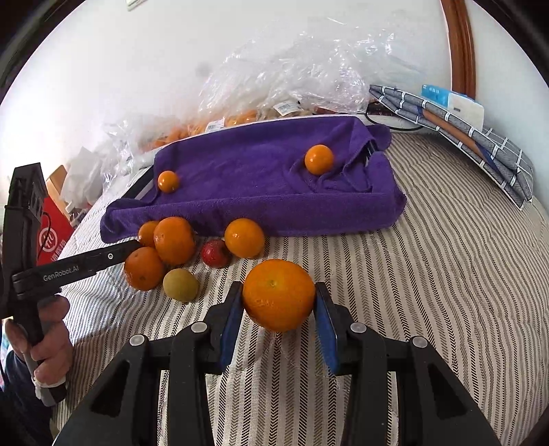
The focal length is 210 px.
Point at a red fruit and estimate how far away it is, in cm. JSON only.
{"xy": [215, 253], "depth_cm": 16.0}
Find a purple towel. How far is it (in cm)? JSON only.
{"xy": [261, 185], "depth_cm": 23.1}
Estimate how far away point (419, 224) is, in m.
0.16
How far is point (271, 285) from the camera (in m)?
0.10
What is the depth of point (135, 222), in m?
0.21
